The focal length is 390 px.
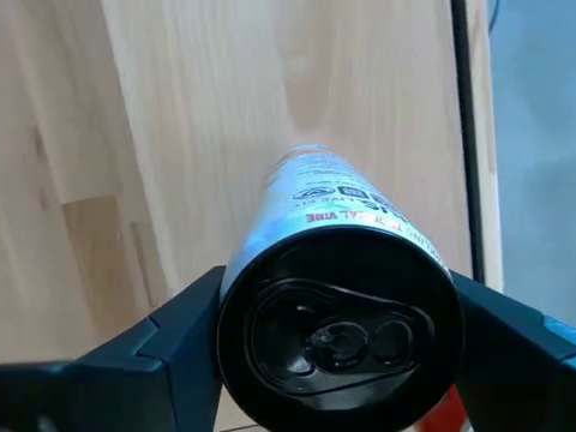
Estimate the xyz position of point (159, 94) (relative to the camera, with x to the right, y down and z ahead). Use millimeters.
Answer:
(-75, -71, 229)

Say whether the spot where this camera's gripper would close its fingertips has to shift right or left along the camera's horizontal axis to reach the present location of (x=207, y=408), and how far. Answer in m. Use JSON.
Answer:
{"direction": "left", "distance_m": 0.032}

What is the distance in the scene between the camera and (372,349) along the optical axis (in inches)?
3.30

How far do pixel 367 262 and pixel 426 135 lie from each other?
0.597 feet

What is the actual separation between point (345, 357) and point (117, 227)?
24.4 cm

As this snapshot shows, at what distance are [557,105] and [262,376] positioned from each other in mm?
1382

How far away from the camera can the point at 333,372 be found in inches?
3.31

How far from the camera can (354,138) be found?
23.8 centimetres

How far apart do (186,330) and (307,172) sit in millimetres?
88

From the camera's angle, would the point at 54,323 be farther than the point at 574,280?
No

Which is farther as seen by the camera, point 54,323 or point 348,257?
point 54,323

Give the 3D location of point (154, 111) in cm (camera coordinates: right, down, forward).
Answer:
(-7.8, -6.1, 23.0)

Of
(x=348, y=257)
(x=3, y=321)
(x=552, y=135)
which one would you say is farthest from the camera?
(x=552, y=135)

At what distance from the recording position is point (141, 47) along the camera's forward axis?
8.81 inches

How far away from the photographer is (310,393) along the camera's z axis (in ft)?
0.28

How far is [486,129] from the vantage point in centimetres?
25.7

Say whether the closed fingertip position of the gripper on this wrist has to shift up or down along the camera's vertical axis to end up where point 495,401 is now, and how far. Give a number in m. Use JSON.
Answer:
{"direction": "down", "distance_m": 0.017}

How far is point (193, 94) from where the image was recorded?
0.23 m

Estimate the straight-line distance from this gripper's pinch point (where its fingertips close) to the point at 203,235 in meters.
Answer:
0.15

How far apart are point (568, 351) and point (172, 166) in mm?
216

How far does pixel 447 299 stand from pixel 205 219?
18.2 centimetres

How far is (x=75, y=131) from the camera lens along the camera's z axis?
272 mm

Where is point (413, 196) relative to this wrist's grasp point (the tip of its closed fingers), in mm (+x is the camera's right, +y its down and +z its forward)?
(65, -31, 137)

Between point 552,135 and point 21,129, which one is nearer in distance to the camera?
point 21,129

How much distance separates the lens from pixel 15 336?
295mm

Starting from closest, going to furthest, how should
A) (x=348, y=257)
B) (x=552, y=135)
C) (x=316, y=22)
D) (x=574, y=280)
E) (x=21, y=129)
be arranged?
(x=348, y=257)
(x=316, y=22)
(x=21, y=129)
(x=552, y=135)
(x=574, y=280)

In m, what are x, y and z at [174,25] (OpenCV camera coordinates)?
(-0.064, -0.108, 0.222)
